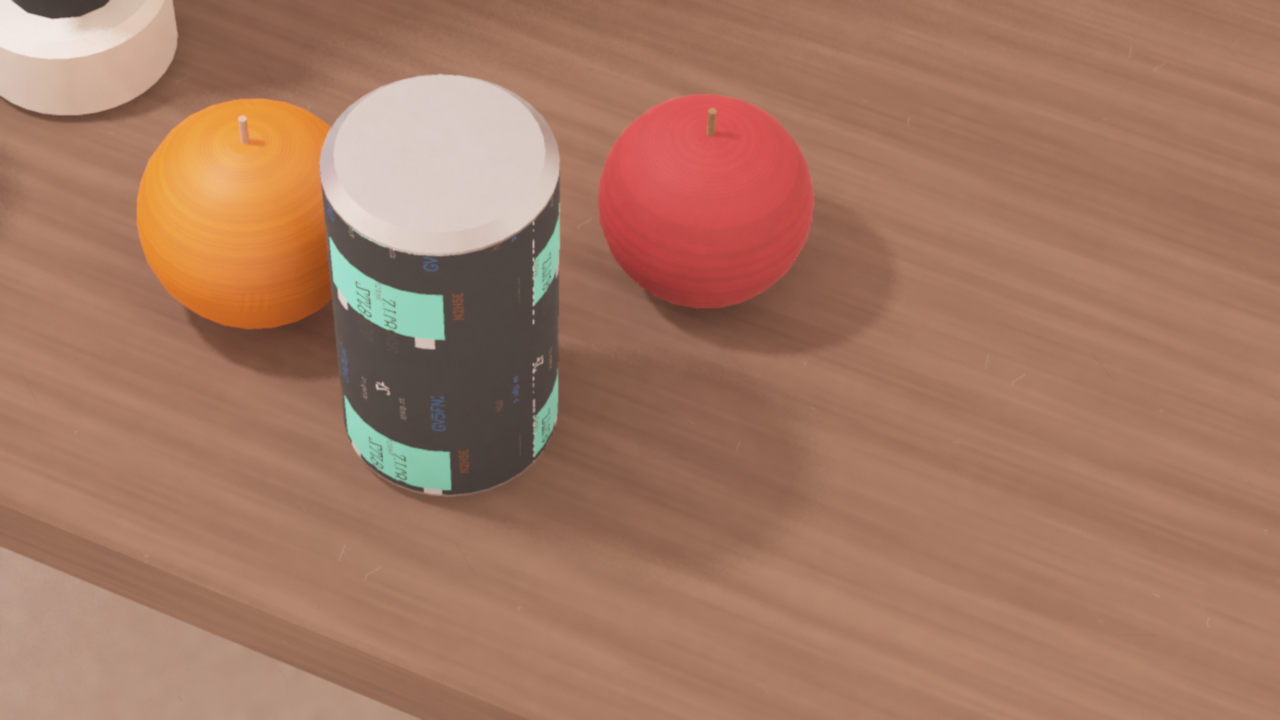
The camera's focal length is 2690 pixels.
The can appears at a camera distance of 73.1 centimetres.
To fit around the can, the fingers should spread 6.4 centimetres.
